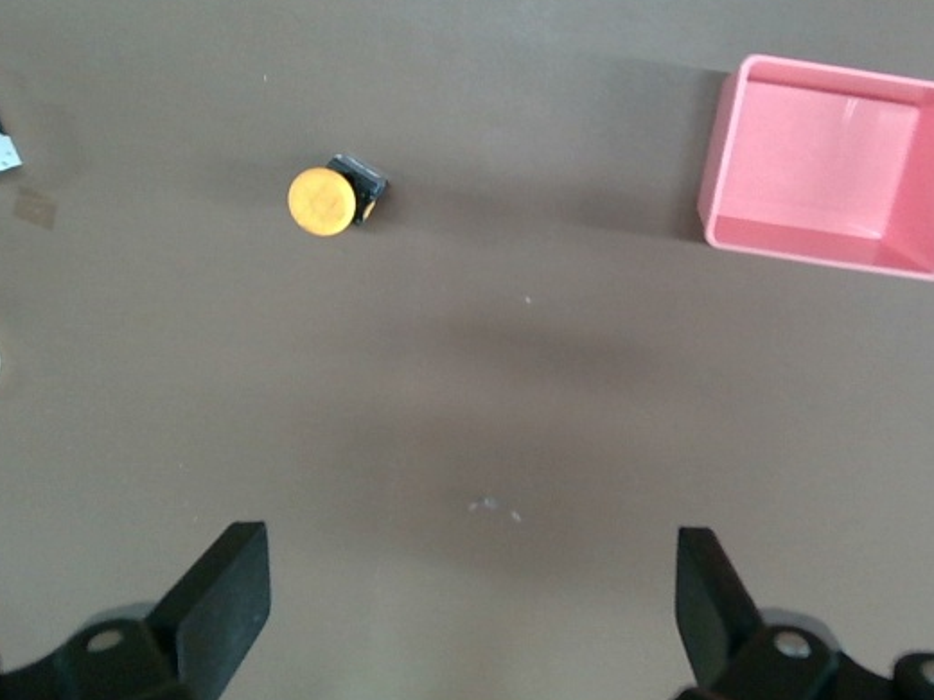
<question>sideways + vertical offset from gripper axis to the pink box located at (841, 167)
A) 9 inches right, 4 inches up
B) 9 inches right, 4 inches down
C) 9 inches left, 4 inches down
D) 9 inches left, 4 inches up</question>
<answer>A</answer>
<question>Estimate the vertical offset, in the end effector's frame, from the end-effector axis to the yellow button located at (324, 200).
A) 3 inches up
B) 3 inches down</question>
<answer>A</answer>
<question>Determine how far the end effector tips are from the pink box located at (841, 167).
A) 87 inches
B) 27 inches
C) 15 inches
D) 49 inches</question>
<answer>C</answer>
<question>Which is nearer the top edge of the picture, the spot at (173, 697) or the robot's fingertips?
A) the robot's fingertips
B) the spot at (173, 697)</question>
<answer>A</answer>
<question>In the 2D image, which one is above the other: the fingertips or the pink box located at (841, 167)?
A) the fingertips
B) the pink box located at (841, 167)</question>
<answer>B</answer>
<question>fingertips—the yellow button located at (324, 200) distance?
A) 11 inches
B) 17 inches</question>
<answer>A</answer>
